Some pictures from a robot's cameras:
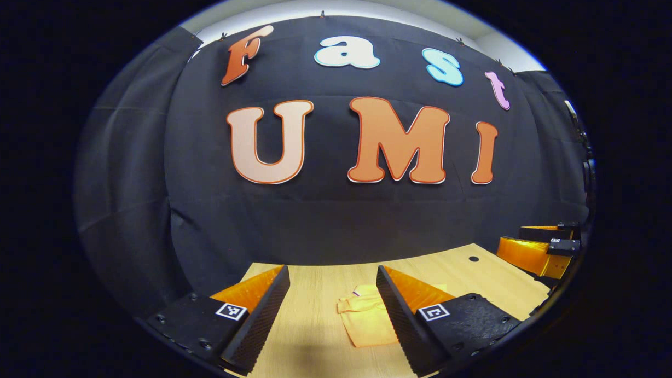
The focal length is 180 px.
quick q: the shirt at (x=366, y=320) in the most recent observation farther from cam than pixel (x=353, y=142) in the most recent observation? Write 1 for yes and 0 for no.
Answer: 0
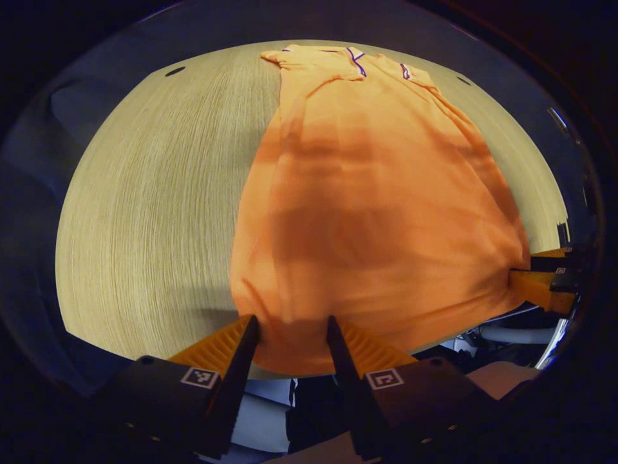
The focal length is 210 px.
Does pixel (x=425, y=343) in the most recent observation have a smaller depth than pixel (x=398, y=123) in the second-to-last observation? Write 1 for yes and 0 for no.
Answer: 1
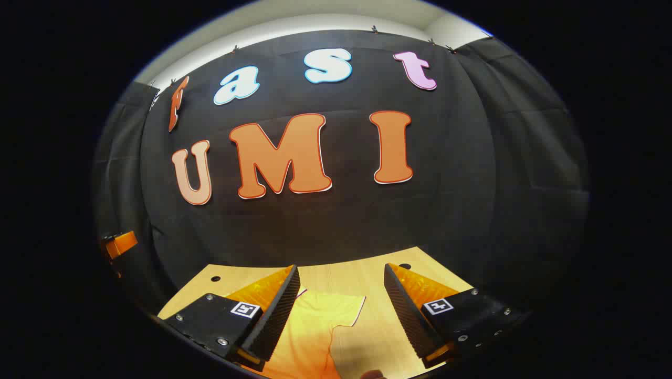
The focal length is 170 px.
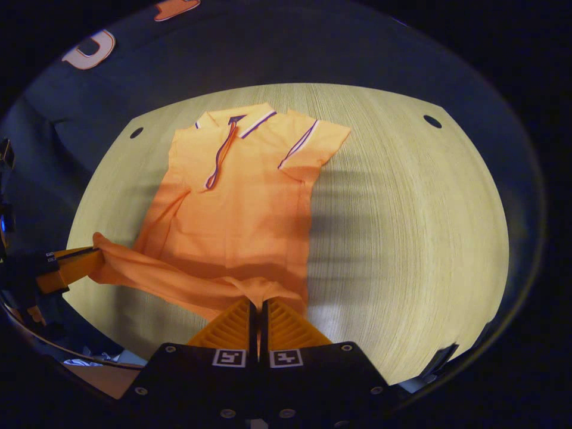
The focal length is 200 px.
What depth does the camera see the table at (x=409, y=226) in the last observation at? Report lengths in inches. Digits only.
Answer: 9.0
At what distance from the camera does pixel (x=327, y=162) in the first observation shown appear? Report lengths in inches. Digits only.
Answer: 22.2
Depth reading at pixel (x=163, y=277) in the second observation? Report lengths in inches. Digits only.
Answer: 5.9
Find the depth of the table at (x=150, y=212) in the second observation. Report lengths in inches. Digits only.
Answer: 6.4
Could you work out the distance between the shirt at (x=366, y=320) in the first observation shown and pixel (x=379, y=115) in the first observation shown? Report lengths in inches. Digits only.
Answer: 27.6
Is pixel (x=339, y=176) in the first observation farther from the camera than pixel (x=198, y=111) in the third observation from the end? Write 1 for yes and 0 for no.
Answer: 1
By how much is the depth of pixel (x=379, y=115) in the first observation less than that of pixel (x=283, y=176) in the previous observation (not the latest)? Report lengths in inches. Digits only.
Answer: 3.0
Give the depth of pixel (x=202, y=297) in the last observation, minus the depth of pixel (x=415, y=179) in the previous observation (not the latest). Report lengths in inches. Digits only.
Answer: -18.6
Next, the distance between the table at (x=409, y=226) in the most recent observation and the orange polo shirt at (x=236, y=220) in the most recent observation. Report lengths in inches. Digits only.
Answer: 9.5
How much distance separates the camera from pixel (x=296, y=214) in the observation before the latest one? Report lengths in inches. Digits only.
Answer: 24.5
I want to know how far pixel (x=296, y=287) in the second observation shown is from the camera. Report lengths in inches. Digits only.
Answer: 5.8
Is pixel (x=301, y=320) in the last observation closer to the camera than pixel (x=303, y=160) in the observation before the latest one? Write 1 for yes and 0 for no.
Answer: 1
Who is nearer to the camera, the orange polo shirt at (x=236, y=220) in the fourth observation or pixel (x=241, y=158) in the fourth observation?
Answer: orange polo shirt at (x=236, y=220) in the fourth observation
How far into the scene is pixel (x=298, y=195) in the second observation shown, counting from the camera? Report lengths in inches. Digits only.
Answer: 6.5
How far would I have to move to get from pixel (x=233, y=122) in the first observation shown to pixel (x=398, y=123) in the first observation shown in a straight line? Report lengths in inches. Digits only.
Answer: 22.8
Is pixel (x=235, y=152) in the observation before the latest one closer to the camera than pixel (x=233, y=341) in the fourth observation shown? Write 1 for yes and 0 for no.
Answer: 0
